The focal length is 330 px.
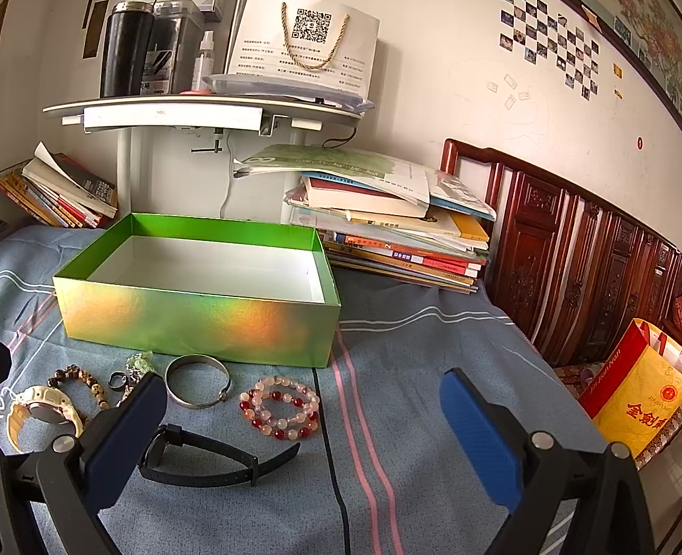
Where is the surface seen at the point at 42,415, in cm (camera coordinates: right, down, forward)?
(-21.6, 10.3, 14.6)

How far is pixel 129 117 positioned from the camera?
0.987ft

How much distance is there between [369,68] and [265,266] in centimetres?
38.8

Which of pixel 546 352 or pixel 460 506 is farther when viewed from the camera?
pixel 546 352

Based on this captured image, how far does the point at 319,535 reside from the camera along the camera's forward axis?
156 mm

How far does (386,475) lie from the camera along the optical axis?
210 millimetres

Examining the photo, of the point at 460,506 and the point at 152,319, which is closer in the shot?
the point at 460,506

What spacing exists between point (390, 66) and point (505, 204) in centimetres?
43.2

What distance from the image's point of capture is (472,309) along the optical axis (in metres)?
0.47

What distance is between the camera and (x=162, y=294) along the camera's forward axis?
241mm

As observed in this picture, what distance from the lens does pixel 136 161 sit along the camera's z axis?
56.9 centimetres

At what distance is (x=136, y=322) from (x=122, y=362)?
43 millimetres

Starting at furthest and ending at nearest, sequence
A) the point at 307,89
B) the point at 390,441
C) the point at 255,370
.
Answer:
1. the point at 307,89
2. the point at 255,370
3. the point at 390,441

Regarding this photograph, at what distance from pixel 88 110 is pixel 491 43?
2.708 ft

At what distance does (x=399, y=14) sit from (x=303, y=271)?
1.940 feet

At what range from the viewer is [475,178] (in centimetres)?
71.7

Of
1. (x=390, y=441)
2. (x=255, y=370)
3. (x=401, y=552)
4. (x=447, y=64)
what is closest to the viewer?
(x=401, y=552)

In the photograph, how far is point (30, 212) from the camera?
1.369 feet

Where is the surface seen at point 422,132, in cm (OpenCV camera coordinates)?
(18.5, -31.6, 65.4)

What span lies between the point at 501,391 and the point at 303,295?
0.891 ft

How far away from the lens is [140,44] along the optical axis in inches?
12.28

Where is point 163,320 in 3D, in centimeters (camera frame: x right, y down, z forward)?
(-15.4, 3.7, 25.2)

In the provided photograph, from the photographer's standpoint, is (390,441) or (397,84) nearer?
(390,441)
